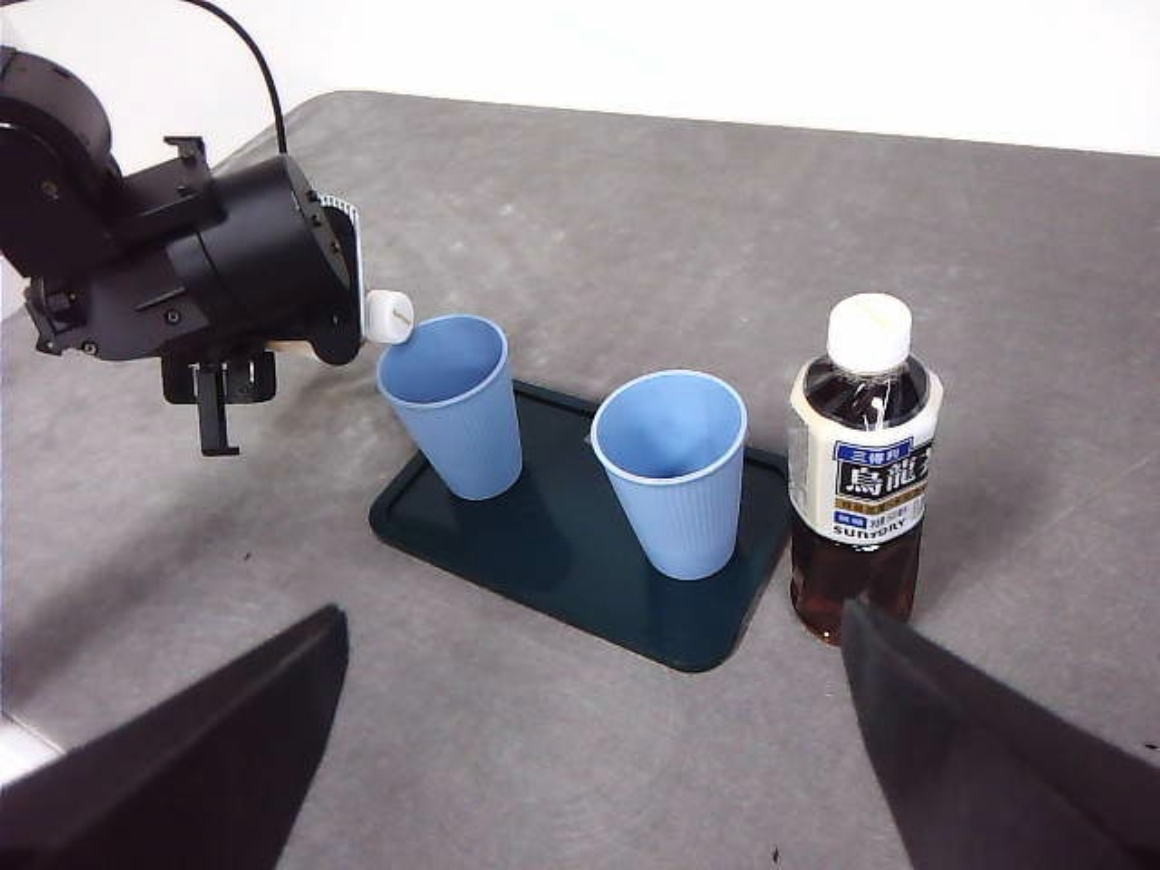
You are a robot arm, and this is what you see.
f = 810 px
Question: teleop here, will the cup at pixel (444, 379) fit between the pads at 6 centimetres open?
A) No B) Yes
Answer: A)

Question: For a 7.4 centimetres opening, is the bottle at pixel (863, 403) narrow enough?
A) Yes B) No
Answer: A)

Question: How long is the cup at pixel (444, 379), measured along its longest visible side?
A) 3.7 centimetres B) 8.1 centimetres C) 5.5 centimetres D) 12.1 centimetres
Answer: D)

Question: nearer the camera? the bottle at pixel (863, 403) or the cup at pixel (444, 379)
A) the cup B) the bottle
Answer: B)

